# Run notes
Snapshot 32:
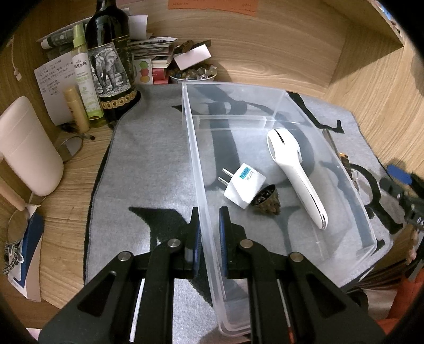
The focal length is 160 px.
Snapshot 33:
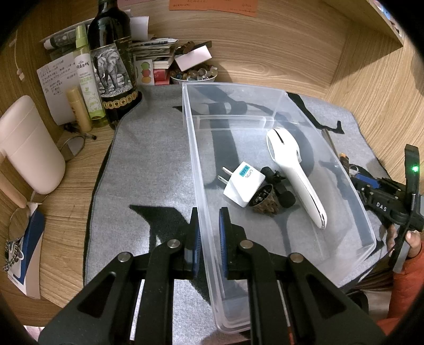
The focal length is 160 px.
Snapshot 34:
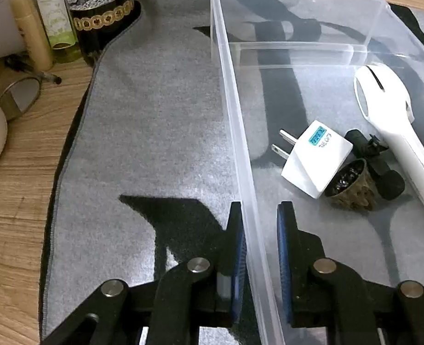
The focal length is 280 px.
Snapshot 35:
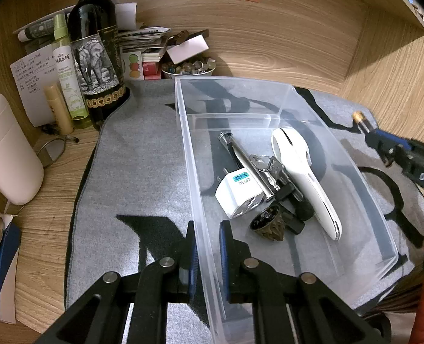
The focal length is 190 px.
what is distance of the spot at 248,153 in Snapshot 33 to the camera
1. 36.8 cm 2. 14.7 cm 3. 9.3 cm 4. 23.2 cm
4
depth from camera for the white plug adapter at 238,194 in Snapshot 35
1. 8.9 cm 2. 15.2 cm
2
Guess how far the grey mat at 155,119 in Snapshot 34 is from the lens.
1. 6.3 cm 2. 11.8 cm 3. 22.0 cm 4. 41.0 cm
3
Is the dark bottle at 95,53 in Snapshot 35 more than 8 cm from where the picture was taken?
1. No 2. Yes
2
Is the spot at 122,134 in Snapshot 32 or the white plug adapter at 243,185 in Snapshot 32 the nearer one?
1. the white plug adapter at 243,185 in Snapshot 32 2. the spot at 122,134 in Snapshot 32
1
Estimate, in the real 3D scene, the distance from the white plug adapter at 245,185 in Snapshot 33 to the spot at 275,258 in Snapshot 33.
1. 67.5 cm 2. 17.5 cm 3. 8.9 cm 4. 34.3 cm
3
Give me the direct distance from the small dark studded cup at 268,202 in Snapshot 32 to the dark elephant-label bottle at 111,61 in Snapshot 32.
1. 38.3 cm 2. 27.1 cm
2
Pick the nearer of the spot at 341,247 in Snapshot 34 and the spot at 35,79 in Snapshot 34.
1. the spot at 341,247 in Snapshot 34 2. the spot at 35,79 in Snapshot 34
1
